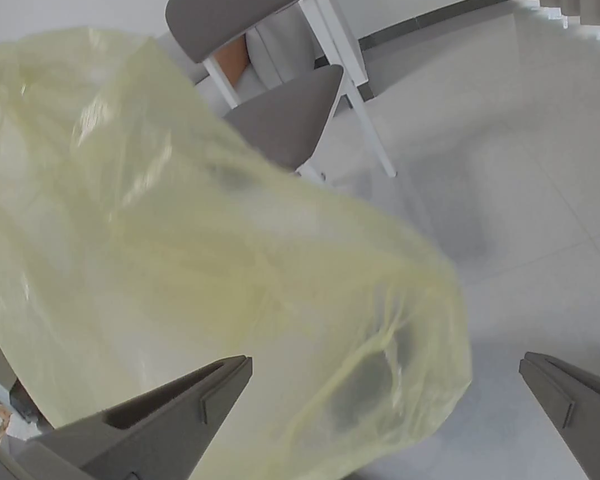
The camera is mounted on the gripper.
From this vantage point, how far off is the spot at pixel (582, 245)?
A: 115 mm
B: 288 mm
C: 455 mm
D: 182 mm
C
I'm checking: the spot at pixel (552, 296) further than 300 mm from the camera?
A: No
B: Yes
B
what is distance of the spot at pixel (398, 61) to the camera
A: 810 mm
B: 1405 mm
B
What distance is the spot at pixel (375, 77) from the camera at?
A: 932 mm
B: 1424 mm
B
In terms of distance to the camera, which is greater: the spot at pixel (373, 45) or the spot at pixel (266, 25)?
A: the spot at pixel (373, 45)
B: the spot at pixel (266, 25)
A
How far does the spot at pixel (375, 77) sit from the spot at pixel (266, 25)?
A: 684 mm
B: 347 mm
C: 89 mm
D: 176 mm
A
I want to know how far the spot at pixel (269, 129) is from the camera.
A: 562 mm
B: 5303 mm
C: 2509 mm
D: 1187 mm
A
